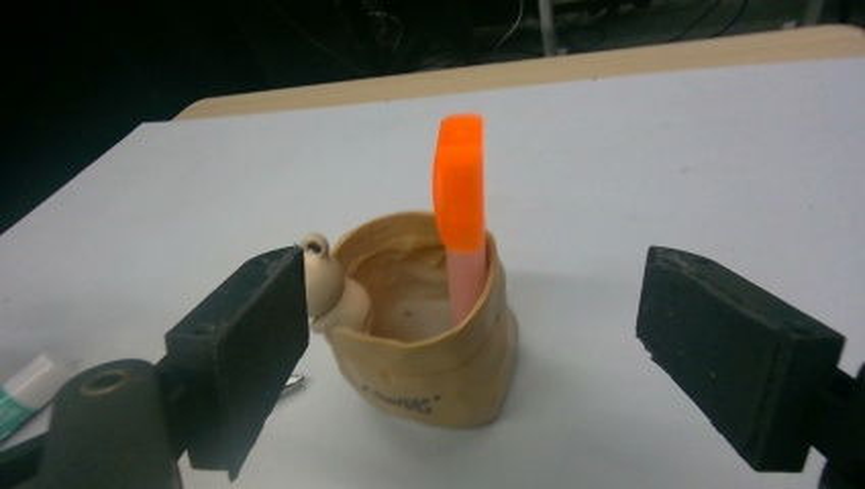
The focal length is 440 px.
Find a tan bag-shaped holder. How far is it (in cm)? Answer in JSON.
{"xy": [427, 369], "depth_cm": 15.8}
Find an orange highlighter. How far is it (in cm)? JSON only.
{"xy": [458, 166], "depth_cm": 13.1}
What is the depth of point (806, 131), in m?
0.261
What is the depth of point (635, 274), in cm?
22.9
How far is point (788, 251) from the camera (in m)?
0.213
